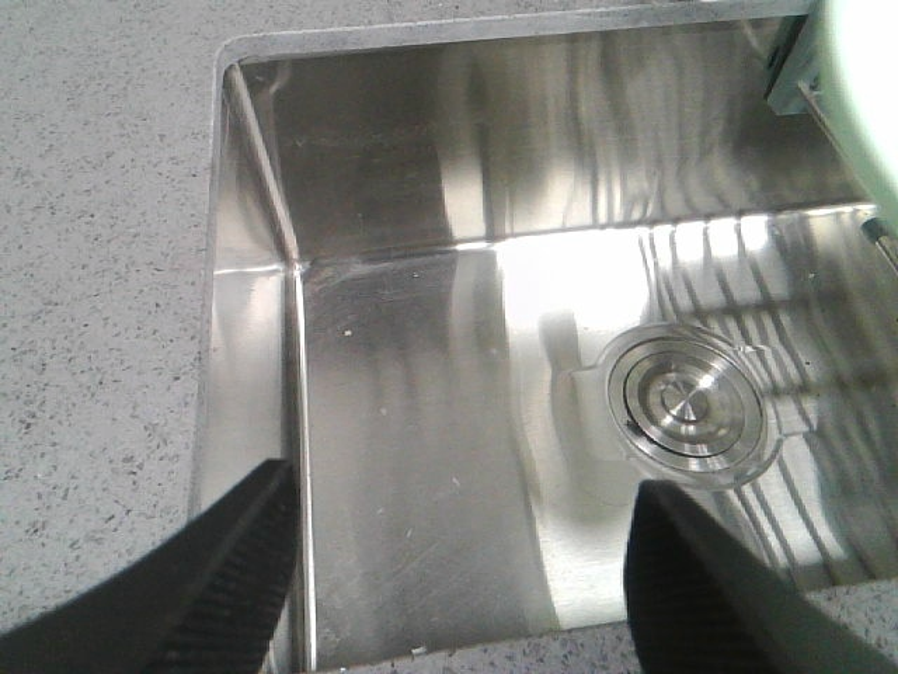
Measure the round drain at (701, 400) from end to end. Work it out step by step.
Actual span: about 11.3 cm
Edge pixels: (608, 394), (762, 404)
Span in pixels = sqrt((762 - 608)^2 + (404 - 394)^2) = 154 px
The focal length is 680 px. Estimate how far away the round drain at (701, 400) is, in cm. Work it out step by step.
Distance from the camera = focal length * actual span / span in pixels = 680 * 11.3 / 154 = 49.9 cm
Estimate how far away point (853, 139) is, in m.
0.188
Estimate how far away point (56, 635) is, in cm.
6.6
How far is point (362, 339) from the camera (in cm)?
51.4
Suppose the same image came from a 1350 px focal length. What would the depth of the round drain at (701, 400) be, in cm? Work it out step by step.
Distance from the camera = focal length * actual span / span in pixels = 1350 * 11.3 / 154 = 99.1 cm
